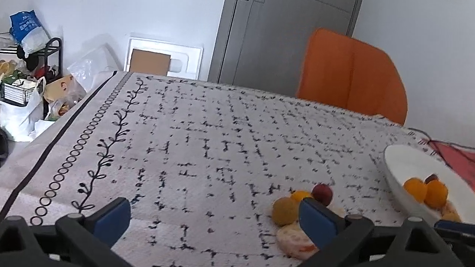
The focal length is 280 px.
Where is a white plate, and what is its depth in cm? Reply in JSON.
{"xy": [405, 162], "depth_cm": 35.9}
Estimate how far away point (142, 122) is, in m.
0.345
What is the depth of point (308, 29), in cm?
161.2
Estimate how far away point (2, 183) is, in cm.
19.2
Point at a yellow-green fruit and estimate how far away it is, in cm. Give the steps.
Pixel: (285, 209)
Edge pixels: (285, 197), (285, 225)
Size in pixels = 225 - 197 = 28 px
Actual size ≈ 2.5 cm
Distance = focal length * actual size / size in pixels = 280 * 2.5 / 28 = 25.0 cm
